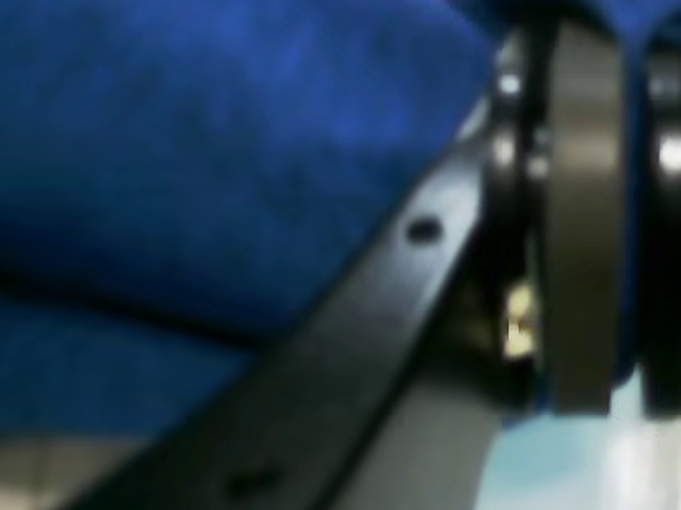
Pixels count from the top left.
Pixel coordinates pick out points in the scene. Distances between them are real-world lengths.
Euclidean distance pixel (228,435) to pixel (404,358): 14mm
depth reading for pixel (319,338): 76mm
pixel (245,486) ↔ pixel (435,263) distance: 27mm
measured depth of pixel (245,486): 64mm
